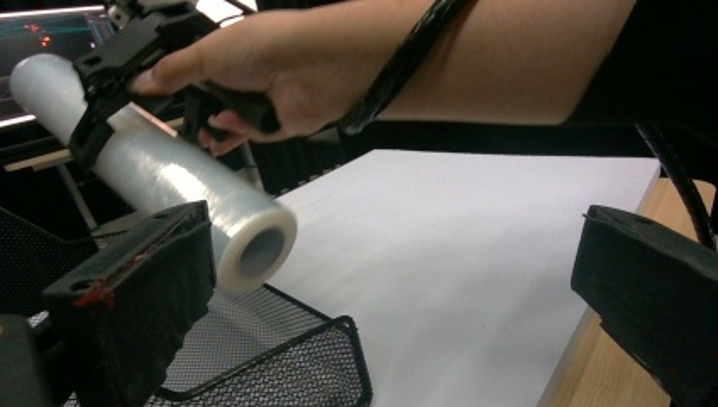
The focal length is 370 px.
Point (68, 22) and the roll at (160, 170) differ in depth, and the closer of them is the roll at (160, 170).
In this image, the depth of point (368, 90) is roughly 0.184m.
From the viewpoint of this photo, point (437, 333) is 0.281m away.
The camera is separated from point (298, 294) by 0.367m.
